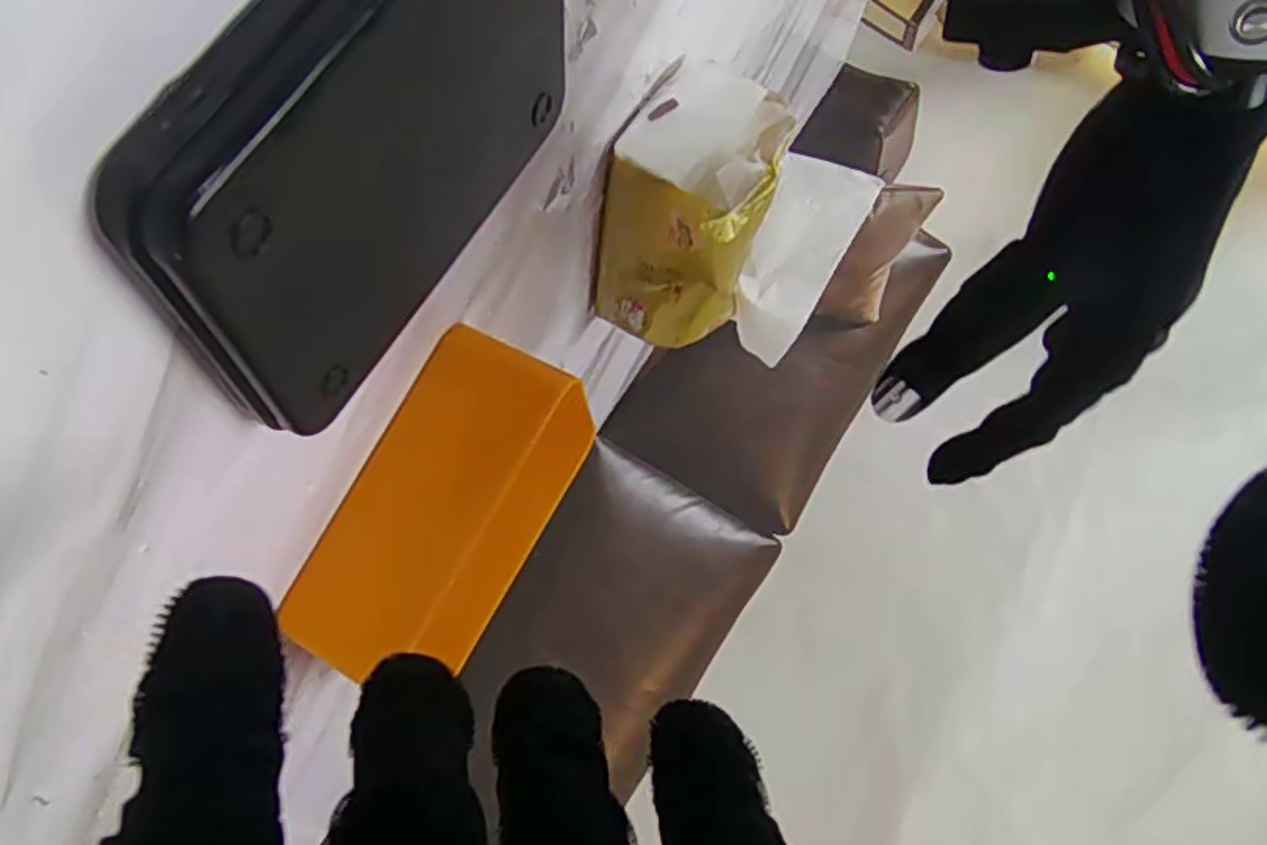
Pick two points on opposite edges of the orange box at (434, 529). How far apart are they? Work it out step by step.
True span ≈ 15.3 cm
Opposite edges: (348, 674), (536, 360)
Span in pixels = √((536 − 348)² + (674 − 360)²) = 366 px
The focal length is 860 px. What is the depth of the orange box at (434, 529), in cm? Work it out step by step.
Depth = focal length × true span ÷ span in pixels = 860 × 15.3 ÷ 366 = 36.0 cm
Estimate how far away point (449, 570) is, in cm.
35.2
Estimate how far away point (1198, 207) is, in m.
0.263
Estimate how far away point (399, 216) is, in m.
0.249
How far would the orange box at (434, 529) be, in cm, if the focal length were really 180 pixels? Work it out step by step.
Depth = focal length × true span ÷ span in pixels = 180 × 15.3 ÷ 366 = 7.5 cm
